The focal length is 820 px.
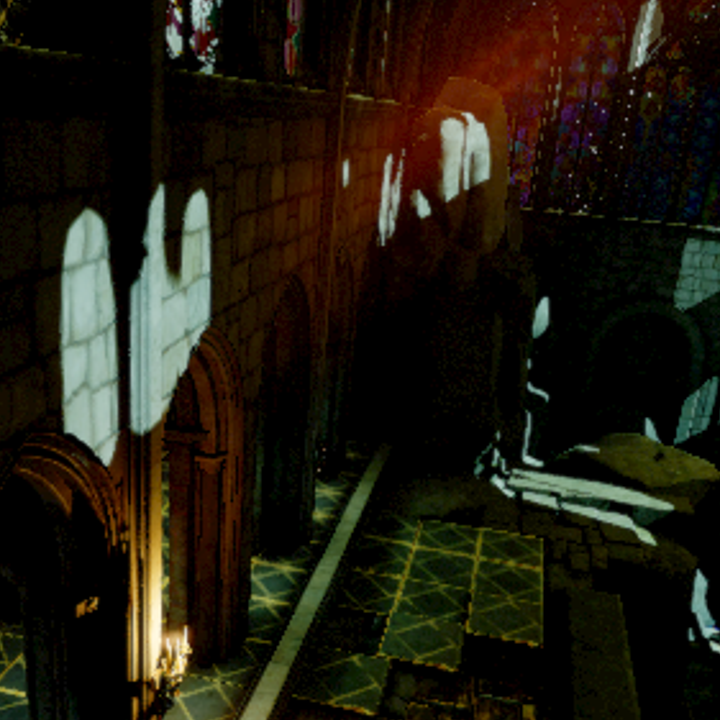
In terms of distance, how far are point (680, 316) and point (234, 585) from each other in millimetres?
22413

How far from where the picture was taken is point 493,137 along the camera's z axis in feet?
60.1

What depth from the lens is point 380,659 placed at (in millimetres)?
11061

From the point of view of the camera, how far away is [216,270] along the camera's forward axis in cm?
803

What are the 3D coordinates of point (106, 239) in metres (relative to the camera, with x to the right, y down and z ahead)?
(-1.80, -0.84, 5.82)

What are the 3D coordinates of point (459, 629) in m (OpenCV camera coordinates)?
(1.45, 3.98, 11.91)

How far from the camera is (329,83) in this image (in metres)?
11.2

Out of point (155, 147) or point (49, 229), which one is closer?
point (49, 229)

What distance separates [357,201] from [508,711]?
27.7ft

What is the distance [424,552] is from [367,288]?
6.23 meters

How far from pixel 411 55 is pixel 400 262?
163 inches

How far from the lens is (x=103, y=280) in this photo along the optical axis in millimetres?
5856

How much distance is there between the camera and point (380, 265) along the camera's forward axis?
1781 centimetres

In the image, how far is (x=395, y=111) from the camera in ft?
53.7

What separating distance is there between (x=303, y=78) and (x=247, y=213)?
2933 millimetres

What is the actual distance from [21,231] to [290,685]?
720 centimetres

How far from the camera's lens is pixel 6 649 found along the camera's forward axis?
10.3m

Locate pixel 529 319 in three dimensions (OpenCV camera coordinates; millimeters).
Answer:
(3777, -890, 18617)

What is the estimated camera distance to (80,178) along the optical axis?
5.38 m
